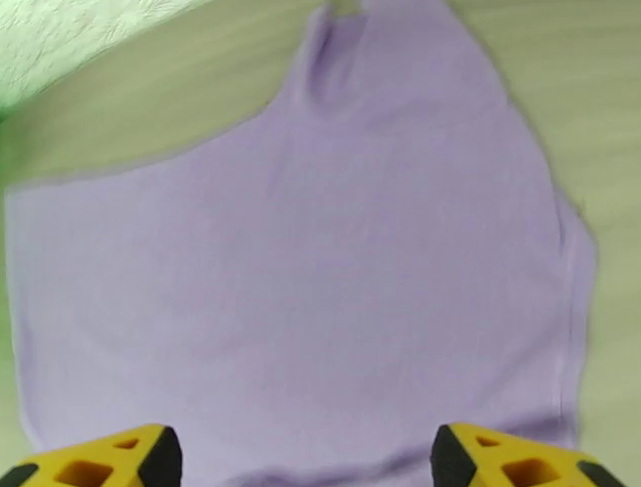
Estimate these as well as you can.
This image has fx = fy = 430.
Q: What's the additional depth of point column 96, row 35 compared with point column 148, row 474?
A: Approx. 31.6 centimetres.
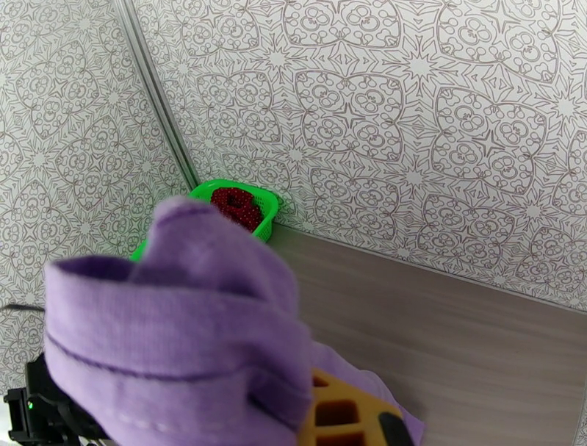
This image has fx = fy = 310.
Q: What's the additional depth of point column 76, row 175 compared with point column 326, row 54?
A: Approx. 10.2 centimetres.
